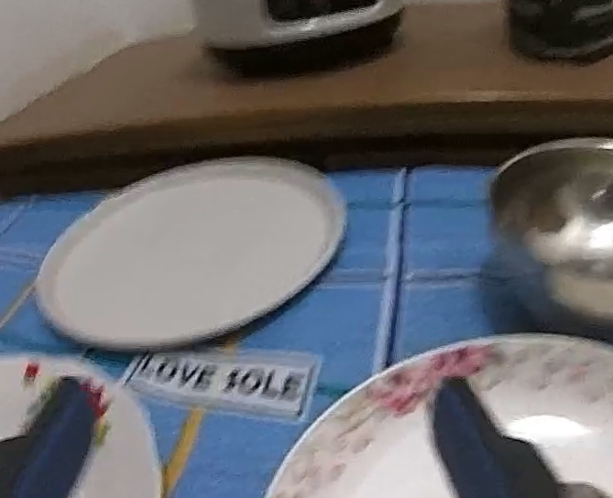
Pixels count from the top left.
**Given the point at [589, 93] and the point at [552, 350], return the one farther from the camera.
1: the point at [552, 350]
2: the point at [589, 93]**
2

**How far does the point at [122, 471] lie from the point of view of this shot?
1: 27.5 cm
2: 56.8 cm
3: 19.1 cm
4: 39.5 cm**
3

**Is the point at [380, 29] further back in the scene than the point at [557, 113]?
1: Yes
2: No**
1

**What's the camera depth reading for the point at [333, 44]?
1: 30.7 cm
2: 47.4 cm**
2

